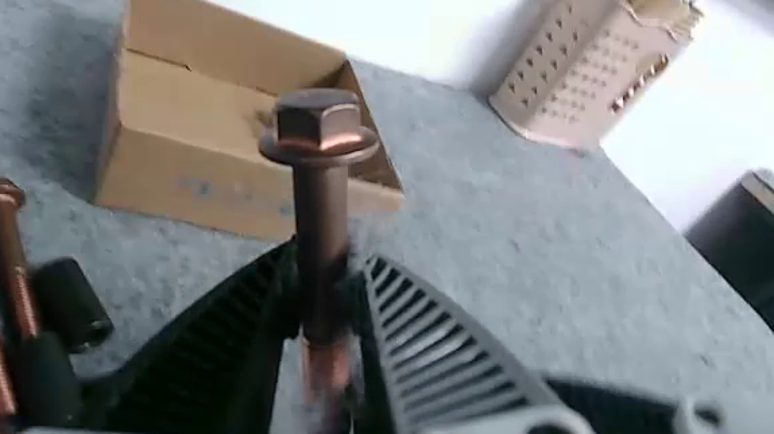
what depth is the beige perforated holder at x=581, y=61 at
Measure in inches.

21.0 inches

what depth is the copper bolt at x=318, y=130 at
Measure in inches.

4.0 inches

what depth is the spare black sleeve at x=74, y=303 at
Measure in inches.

8.7 inches

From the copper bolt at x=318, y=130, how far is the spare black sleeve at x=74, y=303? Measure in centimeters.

16.3 centimeters

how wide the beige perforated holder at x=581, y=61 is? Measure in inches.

4.5 inches

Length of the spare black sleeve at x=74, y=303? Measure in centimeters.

3.6 centimeters

